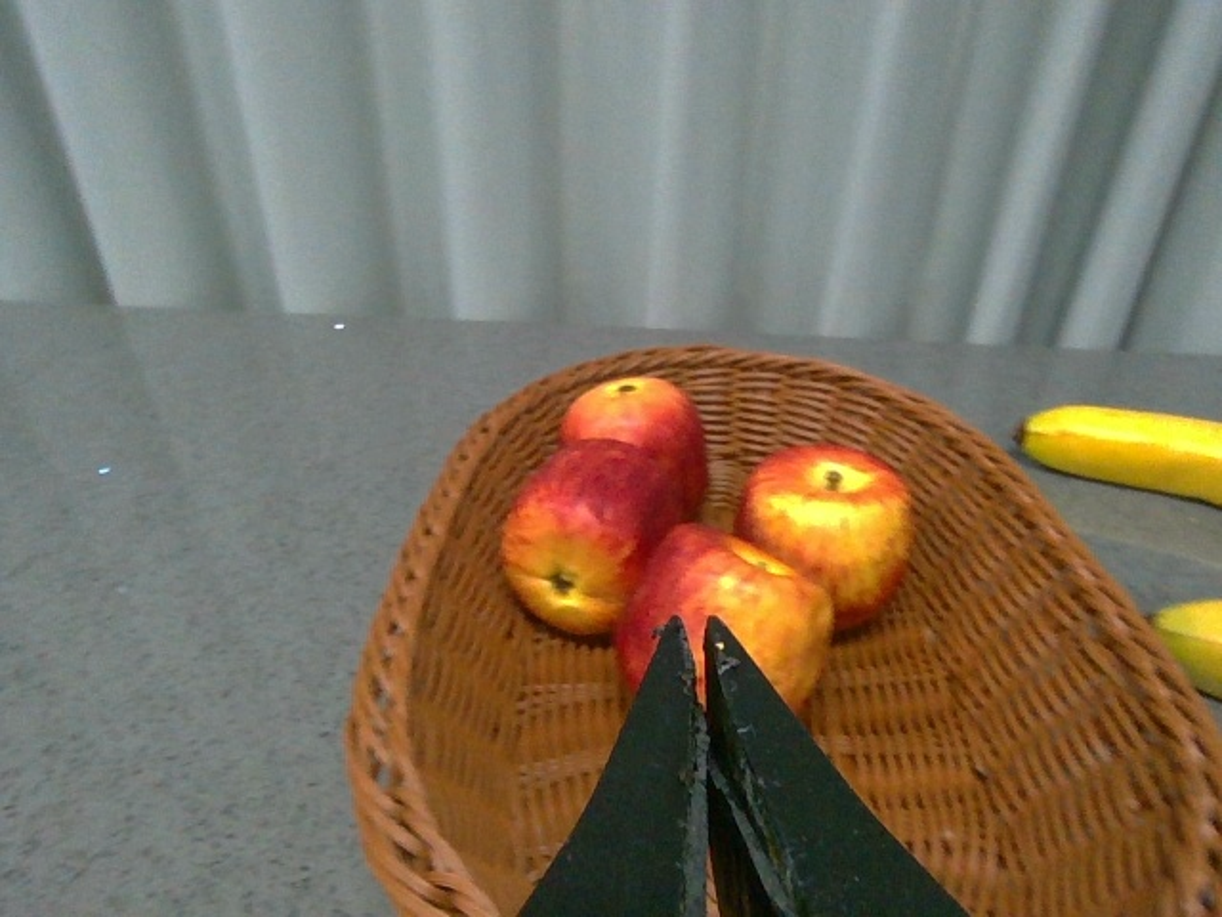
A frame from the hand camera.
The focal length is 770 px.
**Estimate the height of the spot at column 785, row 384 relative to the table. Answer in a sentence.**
Relative to the table, the height of the spot at column 785, row 384 is 5.9 cm.

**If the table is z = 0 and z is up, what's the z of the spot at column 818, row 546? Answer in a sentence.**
The spot at column 818, row 546 is 6.2 cm above the table.

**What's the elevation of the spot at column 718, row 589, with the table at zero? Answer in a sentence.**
Relative to the table, the height of the spot at column 718, row 589 is 7.8 cm.

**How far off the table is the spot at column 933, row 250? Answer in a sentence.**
The spot at column 933, row 250 is 6.7 cm above the table.

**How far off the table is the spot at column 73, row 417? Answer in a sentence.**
Relative to the table, the height of the spot at column 73, row 417 is 0.0 cm.

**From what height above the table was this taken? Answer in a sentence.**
The lens's height over the table is 22.5 cm.

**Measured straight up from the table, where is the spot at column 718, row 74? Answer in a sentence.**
Relative to the table, the height of the spot at column 718, row 74 is 19.1 cm.

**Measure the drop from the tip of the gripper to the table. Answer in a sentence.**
The tool tip's height over the table is 15.5 cm.

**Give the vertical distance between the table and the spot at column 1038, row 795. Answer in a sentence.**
Relative to the table, the height of the spot at column 1038, row 795 is 2.5 cm.

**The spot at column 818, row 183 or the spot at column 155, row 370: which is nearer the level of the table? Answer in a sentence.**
The one that's lower is the spot at column 155, row 370.

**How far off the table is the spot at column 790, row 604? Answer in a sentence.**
Relative to the table, the height of the spot at column 790, row 604 is 7.4 cm.

